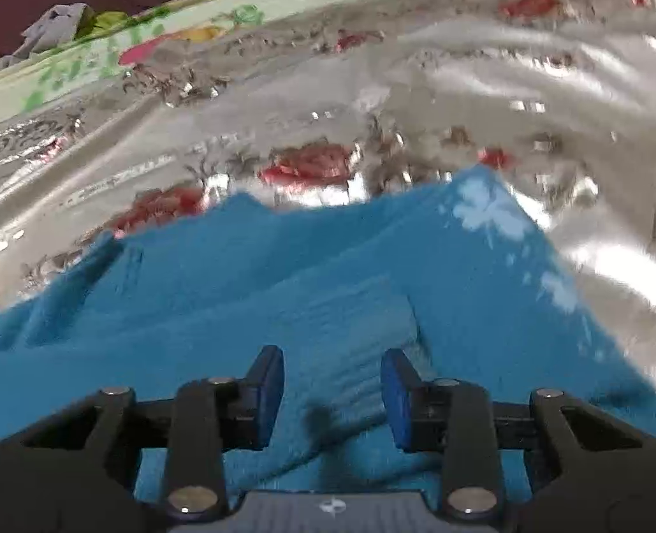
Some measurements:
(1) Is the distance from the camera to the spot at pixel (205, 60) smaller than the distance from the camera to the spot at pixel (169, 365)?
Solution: no
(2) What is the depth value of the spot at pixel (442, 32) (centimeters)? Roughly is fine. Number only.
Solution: 54
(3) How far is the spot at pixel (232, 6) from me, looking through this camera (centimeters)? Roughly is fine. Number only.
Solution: 80
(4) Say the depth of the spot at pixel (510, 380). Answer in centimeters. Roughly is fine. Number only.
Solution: 20
